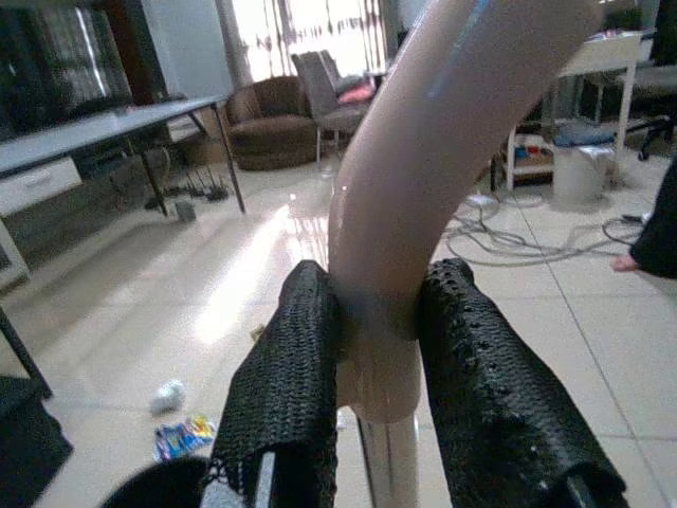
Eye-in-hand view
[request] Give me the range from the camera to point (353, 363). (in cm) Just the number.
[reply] 9.7
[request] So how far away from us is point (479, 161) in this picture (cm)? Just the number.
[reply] 7.7
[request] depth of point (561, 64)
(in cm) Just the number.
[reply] 7.1
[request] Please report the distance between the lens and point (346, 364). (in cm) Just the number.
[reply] 9.8
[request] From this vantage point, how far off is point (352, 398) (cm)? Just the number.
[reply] 10.7
